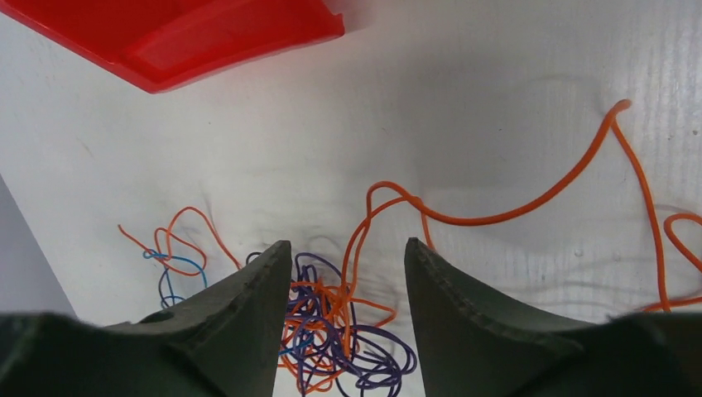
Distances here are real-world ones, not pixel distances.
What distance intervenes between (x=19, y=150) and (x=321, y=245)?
39.9cm

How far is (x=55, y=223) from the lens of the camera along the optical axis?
1.375 ft

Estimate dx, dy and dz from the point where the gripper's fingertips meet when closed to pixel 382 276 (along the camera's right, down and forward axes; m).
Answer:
(0.018, 0.023, 0.047)

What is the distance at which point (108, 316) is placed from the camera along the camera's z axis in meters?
0.448

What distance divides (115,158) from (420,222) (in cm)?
26.2

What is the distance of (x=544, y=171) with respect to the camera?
13.6 cm

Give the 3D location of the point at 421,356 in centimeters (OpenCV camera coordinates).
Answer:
(2.2, 4.8, 11.0)

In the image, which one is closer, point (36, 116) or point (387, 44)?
point (387, 44)

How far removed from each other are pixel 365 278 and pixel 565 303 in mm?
98

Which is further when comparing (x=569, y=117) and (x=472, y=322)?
(x=569, y=117)

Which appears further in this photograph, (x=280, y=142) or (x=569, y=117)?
(x=280, y=142)

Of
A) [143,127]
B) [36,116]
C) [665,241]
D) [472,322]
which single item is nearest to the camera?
[472,322]

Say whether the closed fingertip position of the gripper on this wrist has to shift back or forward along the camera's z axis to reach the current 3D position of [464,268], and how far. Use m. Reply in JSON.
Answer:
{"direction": "forward", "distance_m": 0.019}

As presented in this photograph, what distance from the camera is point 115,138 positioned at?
280 millimetres

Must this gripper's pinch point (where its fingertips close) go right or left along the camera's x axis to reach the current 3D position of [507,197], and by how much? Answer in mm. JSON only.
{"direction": "right", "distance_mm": 65}

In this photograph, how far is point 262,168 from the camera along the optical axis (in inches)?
8.30

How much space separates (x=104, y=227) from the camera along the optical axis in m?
0.353

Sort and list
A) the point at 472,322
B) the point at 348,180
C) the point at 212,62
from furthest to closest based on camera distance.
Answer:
the point at 348,180 → the point at 212,62 → the point at 472,322

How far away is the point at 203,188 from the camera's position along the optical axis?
247 mm

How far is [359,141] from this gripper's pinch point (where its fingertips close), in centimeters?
5.2

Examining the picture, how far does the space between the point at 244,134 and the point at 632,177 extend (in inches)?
7.23

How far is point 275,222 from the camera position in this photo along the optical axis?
0.733 feet

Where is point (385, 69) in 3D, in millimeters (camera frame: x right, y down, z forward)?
(14, -56, 152)

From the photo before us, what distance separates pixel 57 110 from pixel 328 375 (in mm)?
321

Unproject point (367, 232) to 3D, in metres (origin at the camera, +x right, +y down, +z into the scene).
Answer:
(0.008, 0.016, 0.190)

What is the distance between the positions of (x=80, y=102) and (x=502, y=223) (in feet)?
1.070

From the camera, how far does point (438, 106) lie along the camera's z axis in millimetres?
147
